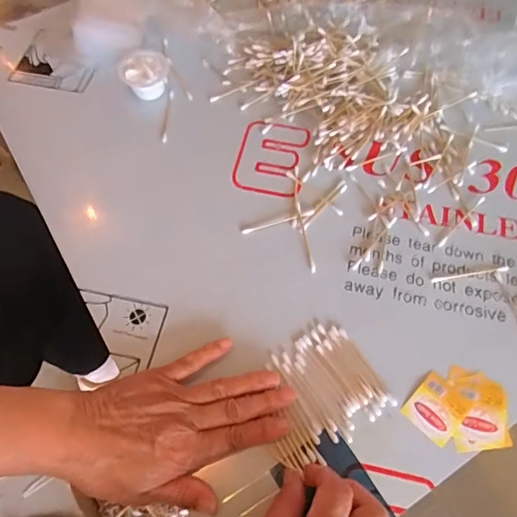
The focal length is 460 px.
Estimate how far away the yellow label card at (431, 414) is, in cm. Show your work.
Edges: (411, 393), (457, 429)
Actual size ≈ 4.6 cm
Size in the image = √((457 - 411)² + (429 - 393)²) = 58 px
Distance = focal length × actual size / size in the image = 460 × 4.6 / 58 = 36.5 cm
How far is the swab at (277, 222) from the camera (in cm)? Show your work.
Edges: (240, 229), (314, 214)
Actual size ≈ 7.2 cm
Size in the image = √((314 - 240)² + (229 - 214)²) = 76 px
Distance = focal length × actual size / size in the image = 460 × 7.2 / 76 = 43.6 cm
